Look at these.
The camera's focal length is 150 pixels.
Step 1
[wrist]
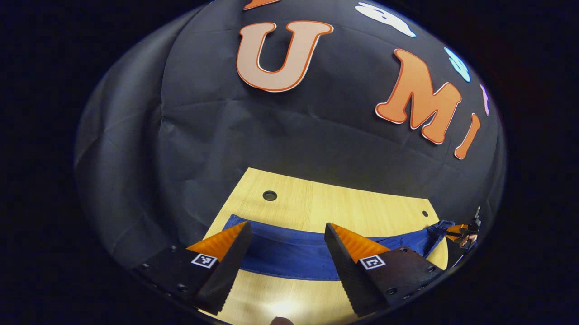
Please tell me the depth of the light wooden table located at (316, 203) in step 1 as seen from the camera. 54.9 centimeters.
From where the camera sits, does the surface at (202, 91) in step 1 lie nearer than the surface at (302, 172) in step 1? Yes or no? Yes.
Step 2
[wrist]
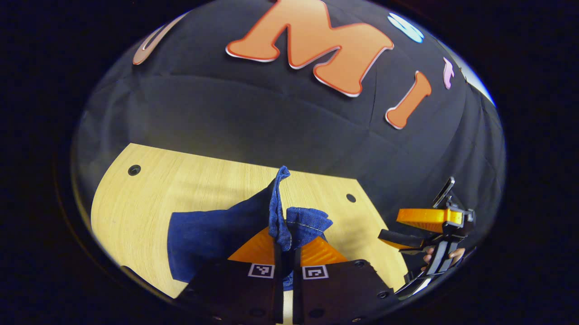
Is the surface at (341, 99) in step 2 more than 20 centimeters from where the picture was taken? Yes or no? Yes.
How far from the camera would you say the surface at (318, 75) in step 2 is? 29.8 centimeters.
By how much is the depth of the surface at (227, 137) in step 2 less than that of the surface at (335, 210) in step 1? 9.3 centimeters.
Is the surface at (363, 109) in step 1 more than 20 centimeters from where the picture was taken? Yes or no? Yes.
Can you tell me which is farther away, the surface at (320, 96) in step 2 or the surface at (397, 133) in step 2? The surface at (397, 133) in step 2.
